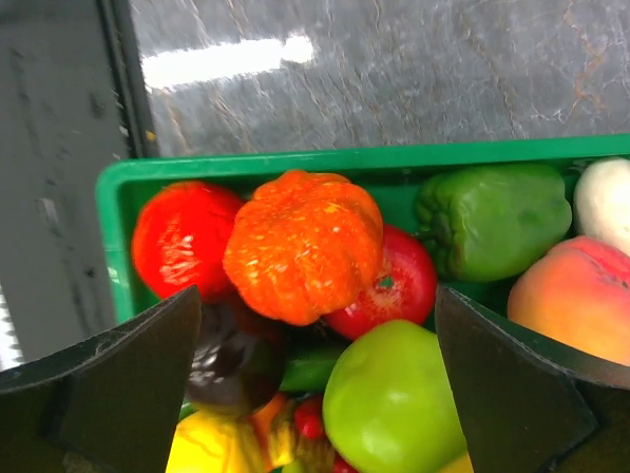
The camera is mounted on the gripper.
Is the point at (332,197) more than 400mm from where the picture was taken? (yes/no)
No

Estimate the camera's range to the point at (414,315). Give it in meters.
About 0.235m

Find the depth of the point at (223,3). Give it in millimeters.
About 271mm

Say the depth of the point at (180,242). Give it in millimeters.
About 226mm

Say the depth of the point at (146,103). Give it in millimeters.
About 283mm

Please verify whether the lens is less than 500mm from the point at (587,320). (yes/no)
Yes

